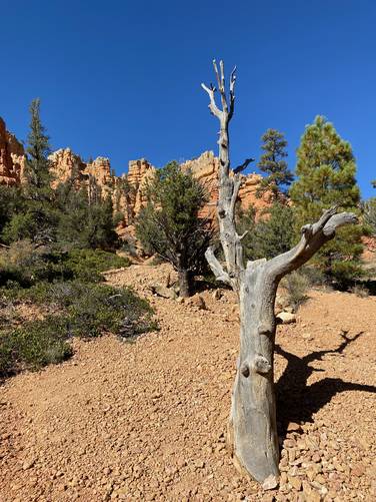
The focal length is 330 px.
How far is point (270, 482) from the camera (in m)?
3.31
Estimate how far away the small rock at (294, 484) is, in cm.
329.1
